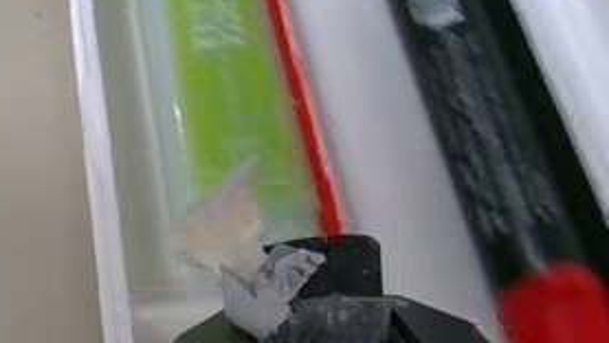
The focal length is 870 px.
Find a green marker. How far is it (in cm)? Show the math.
Location: (225, 117)
Endpoints: (141, 34), (266, 13)
Apparent span = sqrt((266 - 141)^2 + (34 - 13)^2) = 127 px
Physical span ≈ 2.2 cm
Depth = focal length * physical span / apparent span = 870 * 2.2 / 127 = 15.1 cm
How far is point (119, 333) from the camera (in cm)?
12.0
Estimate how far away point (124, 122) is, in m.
0.15
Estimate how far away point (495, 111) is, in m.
0.15
